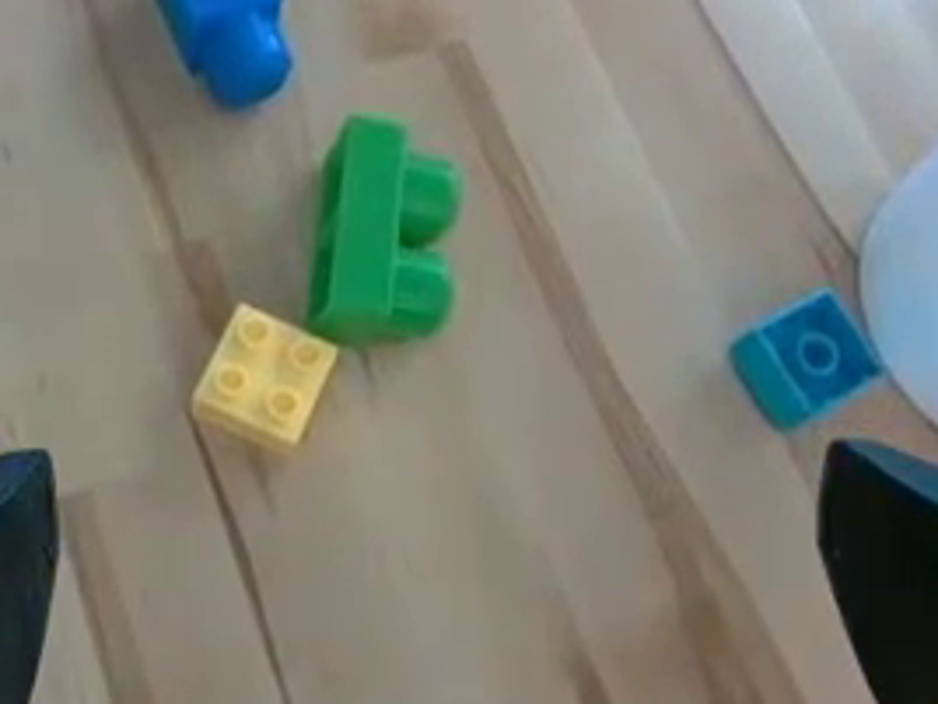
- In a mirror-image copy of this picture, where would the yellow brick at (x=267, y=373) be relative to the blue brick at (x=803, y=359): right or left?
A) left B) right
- B
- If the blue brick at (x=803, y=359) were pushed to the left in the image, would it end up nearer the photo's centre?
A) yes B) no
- A
